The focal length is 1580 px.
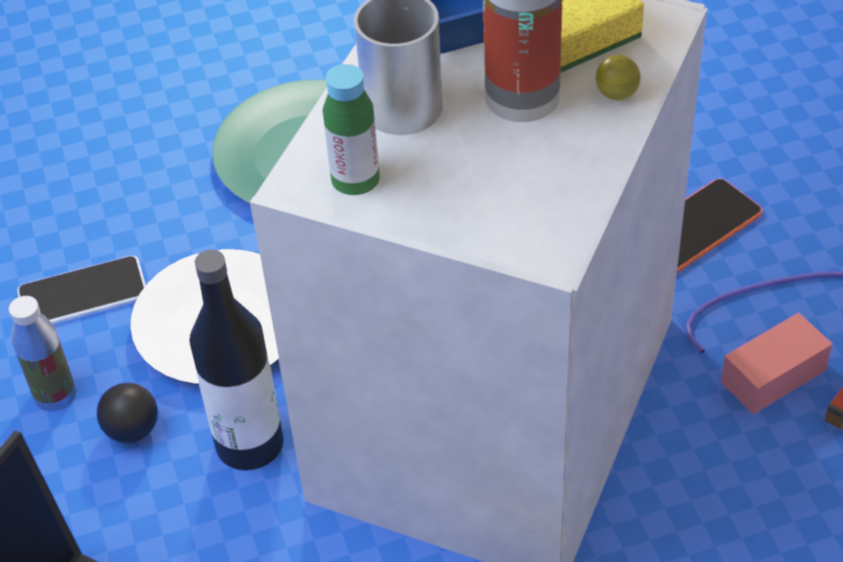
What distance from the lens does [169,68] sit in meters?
2.167

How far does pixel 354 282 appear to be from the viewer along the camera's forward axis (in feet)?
4.502

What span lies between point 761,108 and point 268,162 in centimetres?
64.4

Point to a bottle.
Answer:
[41,356]

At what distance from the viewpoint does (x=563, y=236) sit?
1306 mm

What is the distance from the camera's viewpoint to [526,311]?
130.6cm

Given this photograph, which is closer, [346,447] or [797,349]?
[346,447]

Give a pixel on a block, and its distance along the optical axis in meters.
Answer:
(775, 363), 1.730 meters

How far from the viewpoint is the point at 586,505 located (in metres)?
1.613

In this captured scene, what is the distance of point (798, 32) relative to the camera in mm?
2156

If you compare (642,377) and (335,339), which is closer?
(335,339)

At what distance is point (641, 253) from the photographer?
151.3cm

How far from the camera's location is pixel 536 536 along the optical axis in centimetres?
156.0

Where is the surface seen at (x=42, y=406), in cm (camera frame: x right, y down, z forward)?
(-42.7, 14.1, 178.5)

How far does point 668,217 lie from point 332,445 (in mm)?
411

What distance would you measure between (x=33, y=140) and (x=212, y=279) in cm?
66.7

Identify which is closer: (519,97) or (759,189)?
(519,97)

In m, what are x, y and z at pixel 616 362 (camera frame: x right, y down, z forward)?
(0.191, 0.079, 1.551)

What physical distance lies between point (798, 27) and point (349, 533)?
0.984 metres
